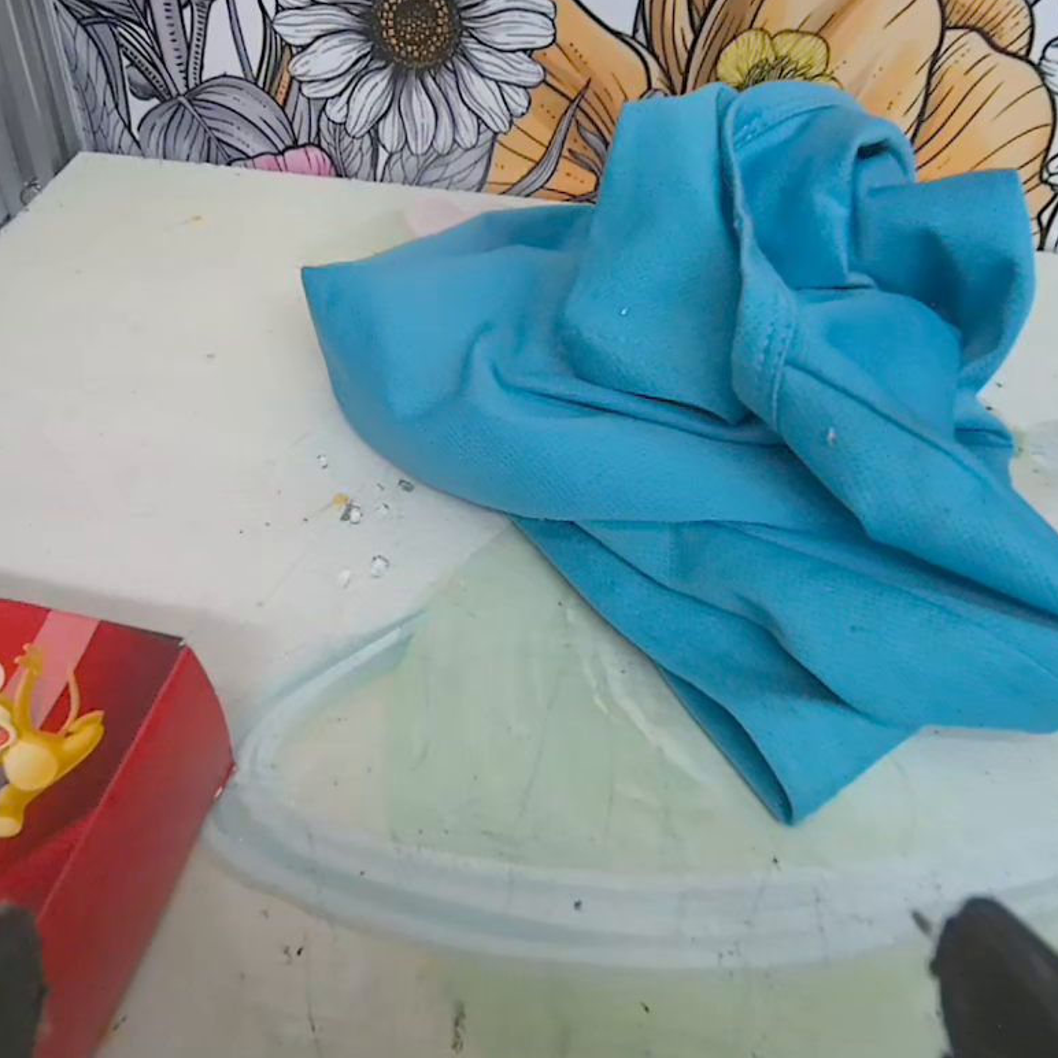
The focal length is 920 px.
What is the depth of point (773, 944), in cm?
19.5
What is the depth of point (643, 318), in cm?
25.9
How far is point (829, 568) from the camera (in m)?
0.22
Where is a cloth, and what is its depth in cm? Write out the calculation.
Pixel: (684, 366)
Edge pixels: (619, 126), (850, 778)
Size in the image = sqrt((850 - 619)^2 + (778 - 126)^2) = 692 px
Actual size ≈ 17.8 cm
Distance = focal length * actual size / size in the image = 920 * 17.8 / 692 = 23.7 cm
